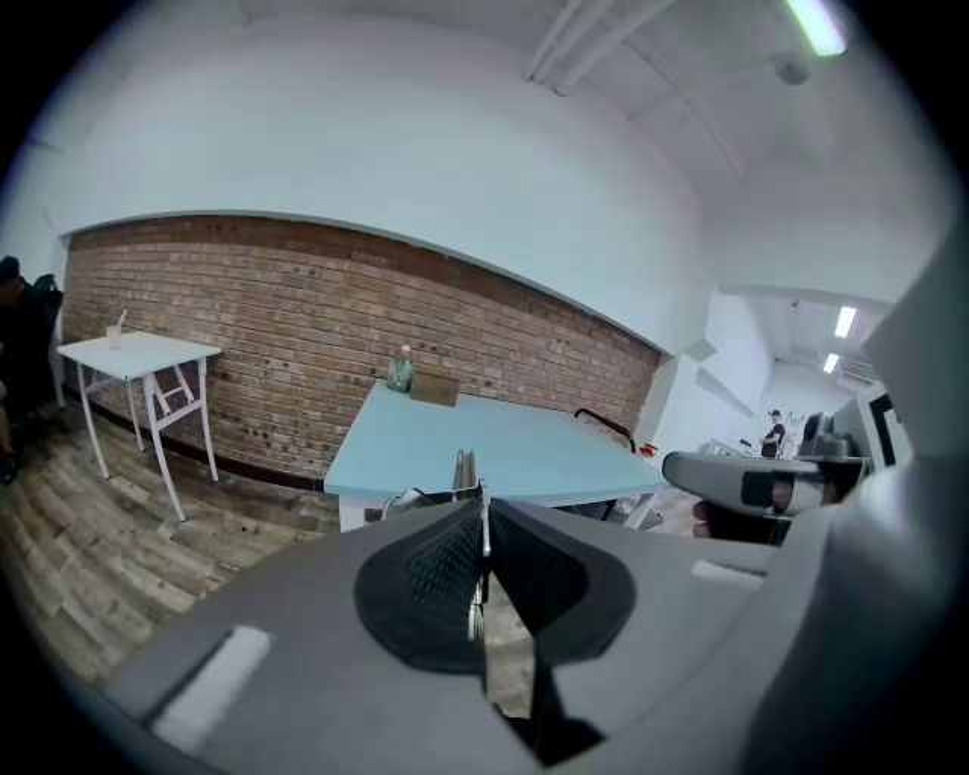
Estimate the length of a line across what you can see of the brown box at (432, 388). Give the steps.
Actual size ≈ 18.5 cm
Edge pixels: (412, 383), (456, 395)
Size in pixels = √((456 - 412)² + (395 - 383)²) = 46 px
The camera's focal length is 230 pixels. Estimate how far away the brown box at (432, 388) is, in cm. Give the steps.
Depth = focal length · actual size / size in pixels = 230 · 18.5 / 46 = 92.5 cm
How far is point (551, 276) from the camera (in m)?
1.068
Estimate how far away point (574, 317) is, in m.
1.325
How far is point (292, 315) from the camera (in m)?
0.858
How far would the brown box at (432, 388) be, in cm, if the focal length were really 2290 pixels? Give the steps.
Depth = focal length · actual size / size in pixels = 2290 · 18.5 / 46 = 921.0 cm
